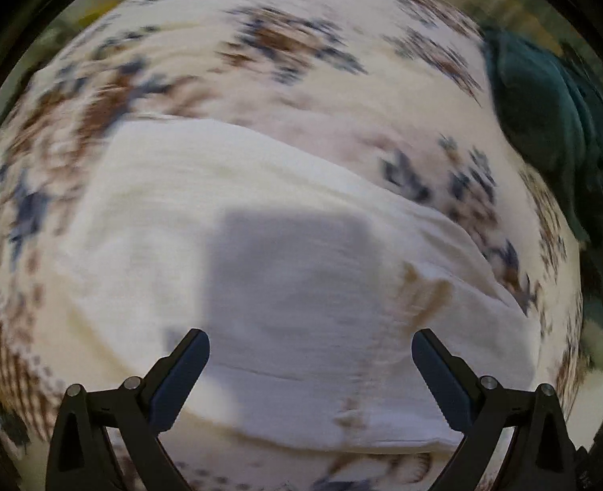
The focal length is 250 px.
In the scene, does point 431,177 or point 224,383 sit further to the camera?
point 431,177

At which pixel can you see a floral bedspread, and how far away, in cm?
[268, 54], 22.8 cm

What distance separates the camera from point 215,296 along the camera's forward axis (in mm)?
183

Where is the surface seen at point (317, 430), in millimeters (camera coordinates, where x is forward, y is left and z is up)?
(164, -13, -158)

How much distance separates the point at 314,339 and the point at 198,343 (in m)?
0.111

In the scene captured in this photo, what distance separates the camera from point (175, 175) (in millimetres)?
195

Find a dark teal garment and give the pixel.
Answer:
(555, 146)

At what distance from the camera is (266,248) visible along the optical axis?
19.7cm

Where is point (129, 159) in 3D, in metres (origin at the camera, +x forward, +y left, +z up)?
(0.186, 0.171, 0.088)

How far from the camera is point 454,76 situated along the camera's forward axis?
32.8cm

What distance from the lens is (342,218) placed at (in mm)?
207

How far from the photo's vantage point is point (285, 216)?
20.4cm

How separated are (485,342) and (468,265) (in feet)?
0.328

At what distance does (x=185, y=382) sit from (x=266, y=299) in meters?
0.114

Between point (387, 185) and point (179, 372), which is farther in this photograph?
point (387, 185)

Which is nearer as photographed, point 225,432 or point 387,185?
point 225,432

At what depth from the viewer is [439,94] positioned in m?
0.282

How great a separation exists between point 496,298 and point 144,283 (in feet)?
1.227

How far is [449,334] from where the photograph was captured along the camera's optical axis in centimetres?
19.9
